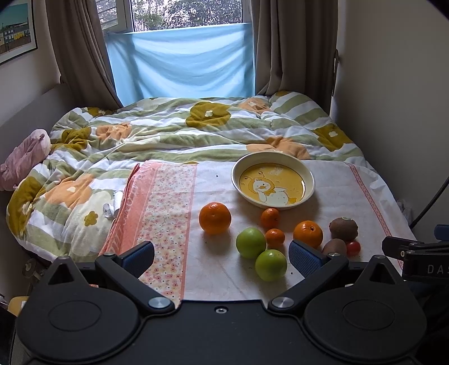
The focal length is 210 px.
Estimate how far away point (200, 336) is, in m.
0.048
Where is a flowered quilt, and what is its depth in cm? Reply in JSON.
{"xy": [55, 214], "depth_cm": 65.8}
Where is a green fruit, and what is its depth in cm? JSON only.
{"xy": [251, 242], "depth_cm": 34.4}
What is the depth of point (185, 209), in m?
0.462
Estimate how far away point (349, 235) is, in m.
0.353
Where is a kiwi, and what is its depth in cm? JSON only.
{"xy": [343, 228], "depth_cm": 36.0}
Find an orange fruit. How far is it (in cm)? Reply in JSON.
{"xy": [214, 218], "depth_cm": 38.2}
